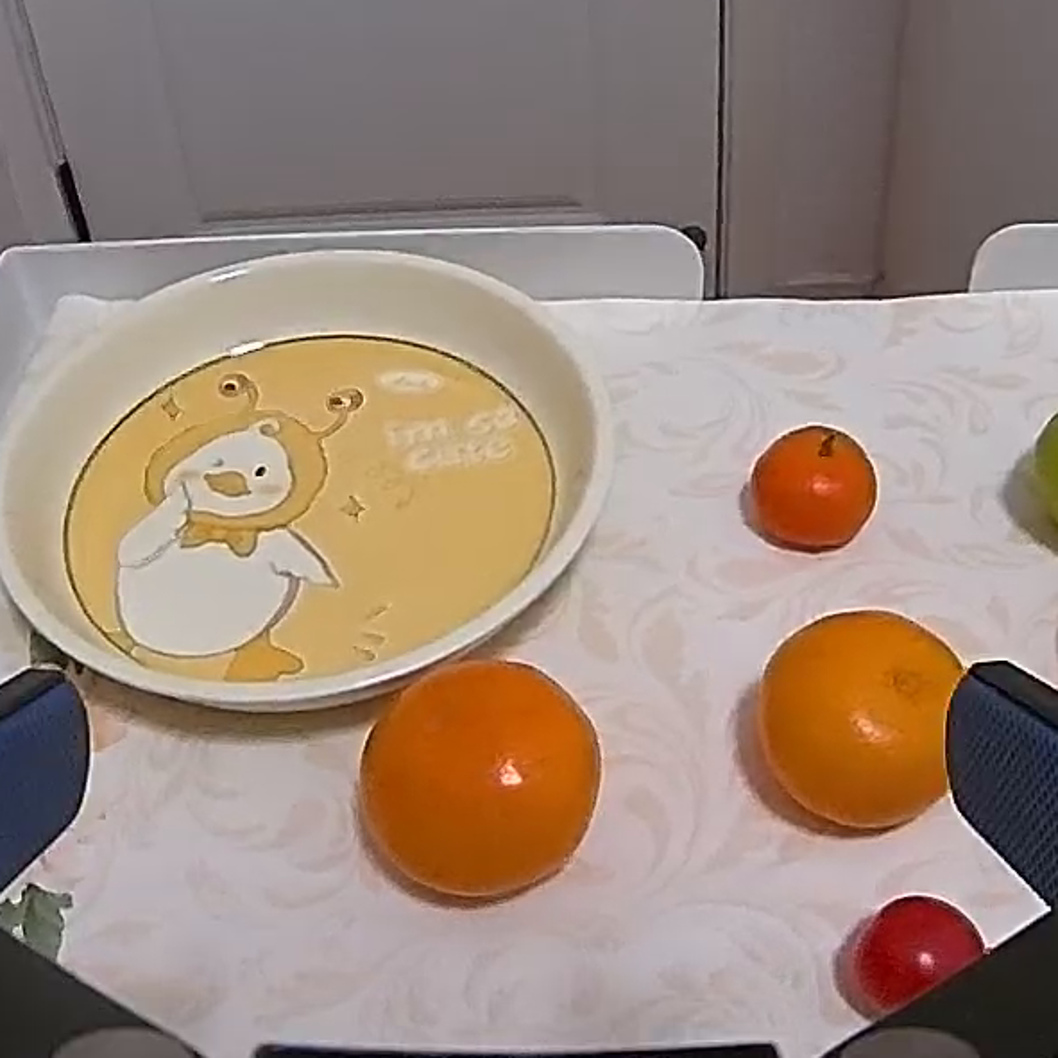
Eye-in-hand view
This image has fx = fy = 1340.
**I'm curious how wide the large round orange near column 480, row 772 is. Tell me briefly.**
Something like 5.9 centimeters.

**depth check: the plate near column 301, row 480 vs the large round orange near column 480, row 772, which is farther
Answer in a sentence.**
The plate, it's more distant.

